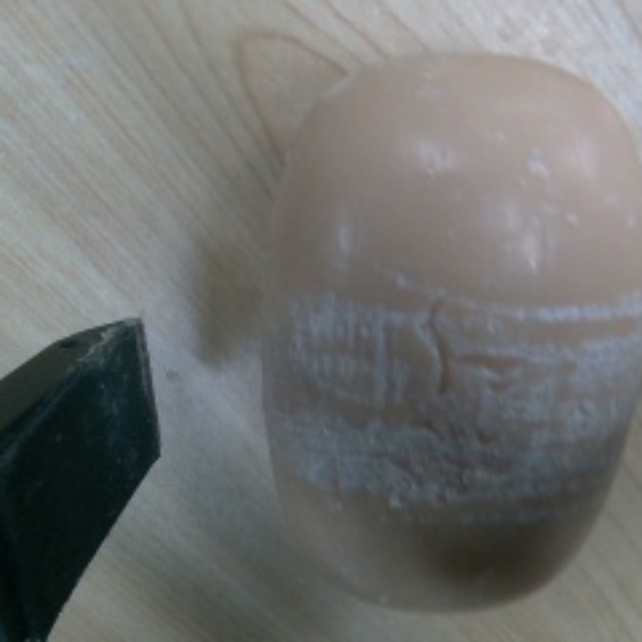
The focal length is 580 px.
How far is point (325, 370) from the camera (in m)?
0.076
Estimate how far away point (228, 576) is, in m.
0.125
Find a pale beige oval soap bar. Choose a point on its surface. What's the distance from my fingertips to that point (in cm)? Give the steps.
Where the fingertips would meet: pixel (449, 354), depth ≈ 11.2 cm
Pale beige oval soap bar: pixel (461, 303), depth ≈ 7.2 cm
Forward = object depth - fingertip depth = 7.2 - 11.2 = -4.0 cm
Right of the fingertips ≈ -0.2 cm
Down from the fingertips ≈ -0.9 cm
Straight-line distance = √(forward² + right² + down²) = √((-4.0)² + (-0.2)² + (-0.9)²) = 4.1 cm
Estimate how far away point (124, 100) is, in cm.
9.4
